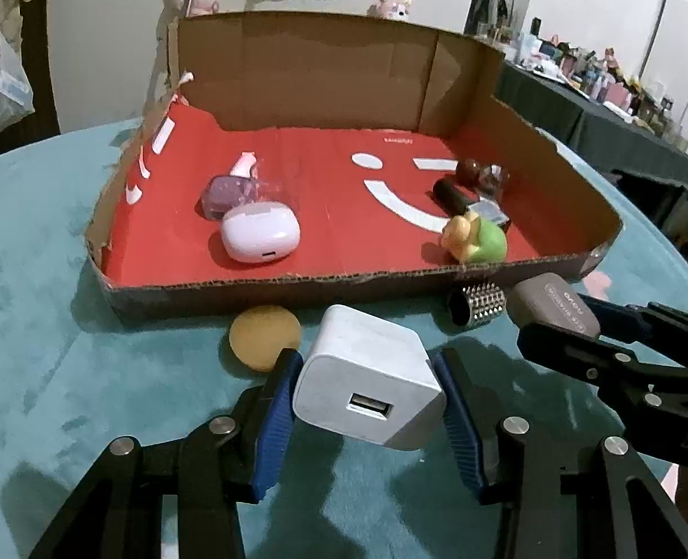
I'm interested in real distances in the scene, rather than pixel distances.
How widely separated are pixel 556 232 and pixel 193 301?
0.295 m

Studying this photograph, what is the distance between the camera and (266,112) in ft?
1.150

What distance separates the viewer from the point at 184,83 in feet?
0.983

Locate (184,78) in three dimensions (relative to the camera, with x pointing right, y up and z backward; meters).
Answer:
(-0.158, 0.191, -0.273)

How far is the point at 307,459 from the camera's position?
0.148 m

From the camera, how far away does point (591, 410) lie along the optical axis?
0.174 meters

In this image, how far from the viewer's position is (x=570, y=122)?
2.726 ft

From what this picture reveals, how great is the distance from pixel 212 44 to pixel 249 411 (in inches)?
13.78

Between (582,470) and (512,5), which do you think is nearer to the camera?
(582,470)

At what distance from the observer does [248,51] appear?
11.61 inches

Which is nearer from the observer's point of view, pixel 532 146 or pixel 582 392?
pixel 582 392

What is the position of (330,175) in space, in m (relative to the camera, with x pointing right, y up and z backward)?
(-0.013, 0.094, -0.308)

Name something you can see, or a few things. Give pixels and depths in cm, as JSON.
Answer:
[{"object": "white charger", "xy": [367, 389], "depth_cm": 9.9}, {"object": "cardboard tray", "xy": [313, 288], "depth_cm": 17.7}]

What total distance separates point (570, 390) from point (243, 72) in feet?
1.328

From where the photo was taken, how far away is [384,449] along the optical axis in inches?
6.13

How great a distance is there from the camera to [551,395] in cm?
18.2

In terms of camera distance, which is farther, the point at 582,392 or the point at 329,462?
the point at 582,392

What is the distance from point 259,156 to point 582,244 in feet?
1.023
